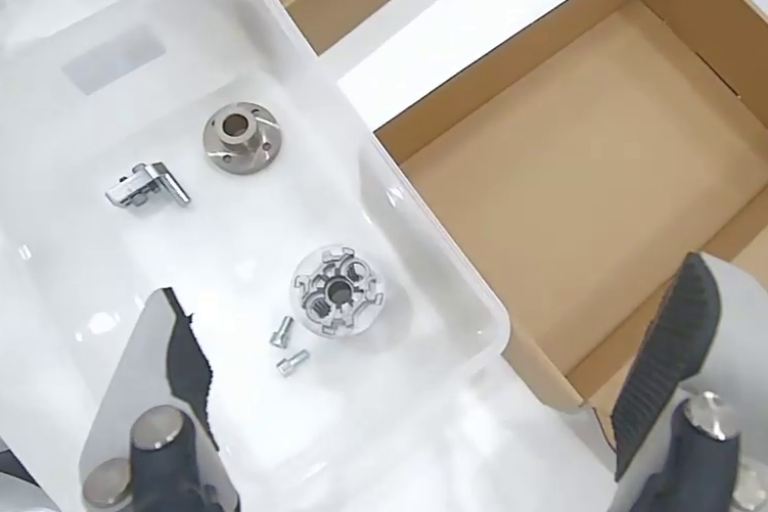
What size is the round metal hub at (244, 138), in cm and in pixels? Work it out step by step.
True size ~ 5.7 cm
Edge pixels: (202, 138), (281, 138)
Size in the image = 281 - 202 = 79 px
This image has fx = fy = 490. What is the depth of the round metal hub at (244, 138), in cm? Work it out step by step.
Depth = focal length * true size / size in the image = 490 * 5.7 / 79 = 35.4 cm
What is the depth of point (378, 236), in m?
0.364
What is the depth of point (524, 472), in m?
0.331
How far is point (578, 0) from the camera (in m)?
0.369
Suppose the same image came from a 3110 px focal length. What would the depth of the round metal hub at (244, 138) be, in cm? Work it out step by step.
Depth = focal length * true size / size in the image = 3110 * 5.7 / 79 = 224.4 cm
